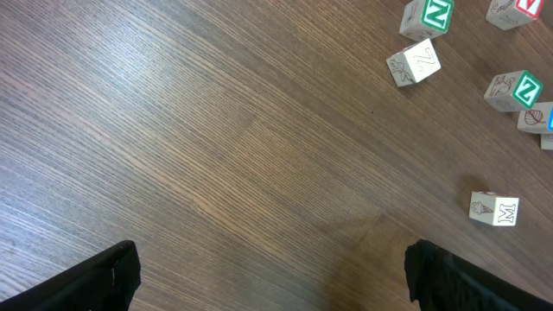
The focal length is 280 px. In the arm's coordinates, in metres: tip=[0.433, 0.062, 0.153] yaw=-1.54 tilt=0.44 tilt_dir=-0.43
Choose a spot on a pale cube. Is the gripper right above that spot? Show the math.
Pale cube: pixel (494, 206)
Going straight down, the gripper lands at: (238, 181)
Offset right in the image: about 0.257 m
Offset up in the image: about -0.027 m
Image right, in the arm's axes = (cos(yaw), sin(yaw)) = (cos(-1.54), sin(-1.54)) = (0.031, -1.000)
Image up, in the arm's axes = (-sin(yaw), cos(yaw)) = (1.000, 0.031)
Move = offset right * image right + offset up * image up = 0.257 * (0.031, -1.000) + (-0.027) * (1.000, 0.031) = (-0.019, -0.258) m
Target = tip + move = (0.433, 0.062) + (-0.019, -0.258) = (0.414, -0.196) m
Distance to move = sqrt((-0.019)^2 + (-0.258)^2) = 0.259 m
Lined up (within 0.02 m)? 0.259 >= 0.02, so no
